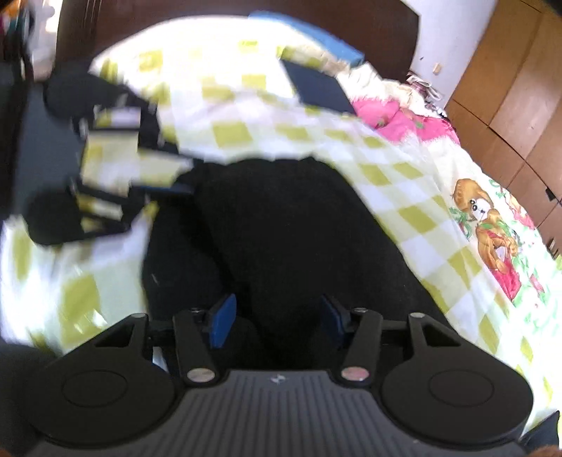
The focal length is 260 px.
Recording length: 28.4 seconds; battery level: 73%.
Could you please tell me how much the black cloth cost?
I'm sorry, the photo can't tell me its price.
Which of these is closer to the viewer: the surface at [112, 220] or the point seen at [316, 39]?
The surface at [112, 220].
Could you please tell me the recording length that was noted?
28.4 seconds
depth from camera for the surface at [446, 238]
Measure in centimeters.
33.9 cm.
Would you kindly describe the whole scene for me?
A dark piece of cloth is spread on a bed covered with a pale yellow and white checked sheet. Colourful patterned bedding, including a piece with a teddy bear design, lies further back near brown wooden panels. Black gripper parts appear along the left and bottom of the view.
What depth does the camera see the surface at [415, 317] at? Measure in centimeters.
8.1 cm.
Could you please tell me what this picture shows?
It shows a black piece of fabric lying on a bed with a yellow and white checked sheet, with parts of a black gripper in the foreground.
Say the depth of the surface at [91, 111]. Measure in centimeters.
11.2 cm.
